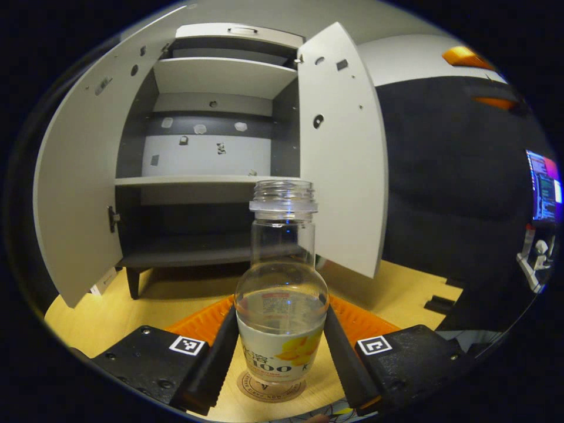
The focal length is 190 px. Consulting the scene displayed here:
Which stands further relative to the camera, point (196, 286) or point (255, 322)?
point (196, 286)

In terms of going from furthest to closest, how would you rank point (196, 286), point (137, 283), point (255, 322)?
point (196, 286) > point (137, 283) > point (255, 322)

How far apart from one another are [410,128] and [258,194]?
4.205 feet

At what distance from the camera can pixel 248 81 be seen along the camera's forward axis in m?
0.51

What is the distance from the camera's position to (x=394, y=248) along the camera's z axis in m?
0.92

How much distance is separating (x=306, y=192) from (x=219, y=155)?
0.60m

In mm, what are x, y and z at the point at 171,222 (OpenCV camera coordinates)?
(-365, 39, 542)

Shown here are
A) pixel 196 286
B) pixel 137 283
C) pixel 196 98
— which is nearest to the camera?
pixel 137 283

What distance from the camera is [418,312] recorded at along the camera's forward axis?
28.0 centimetres

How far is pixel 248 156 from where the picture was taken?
0.66 m

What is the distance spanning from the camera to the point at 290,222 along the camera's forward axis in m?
0.10

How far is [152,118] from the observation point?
47.7cm

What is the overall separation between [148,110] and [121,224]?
43.7 cm

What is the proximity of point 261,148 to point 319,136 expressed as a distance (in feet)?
1.16

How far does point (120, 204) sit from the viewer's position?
30.4 centimetres

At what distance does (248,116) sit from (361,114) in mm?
515

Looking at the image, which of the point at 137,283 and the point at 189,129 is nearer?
the point at 137,283

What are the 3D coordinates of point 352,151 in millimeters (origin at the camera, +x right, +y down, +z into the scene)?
(123, -120, 297)

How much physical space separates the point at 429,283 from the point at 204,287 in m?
0.65

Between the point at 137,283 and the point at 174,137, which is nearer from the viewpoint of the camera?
the point at 137,283

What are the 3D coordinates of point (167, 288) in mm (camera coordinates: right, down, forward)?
(-312, 236, 401)

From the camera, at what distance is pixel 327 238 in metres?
0.36

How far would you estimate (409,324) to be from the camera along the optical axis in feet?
0.82
